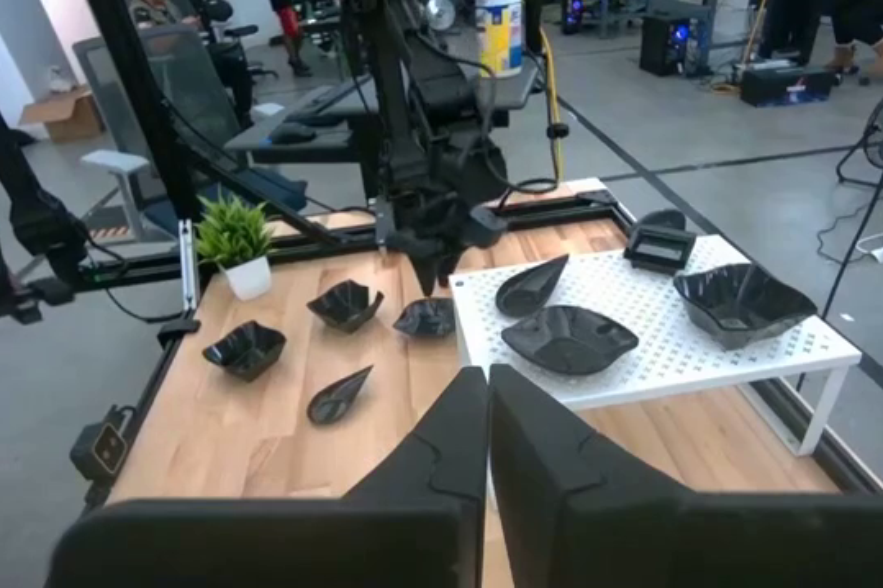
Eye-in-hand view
Pushing the white perforated board seen at [680, 364] to the small green plant seen at [233, 230] moves it, in depth from the camera, farther
The vertical direction in the picture that takes the white perforated board seen at [680, 364] to the small green plant seen at [233, 230] is up.
In the photo, the small green plant seen at [233, 230] appears, relative to the white perforated board seen at [680, 364], more to the left.
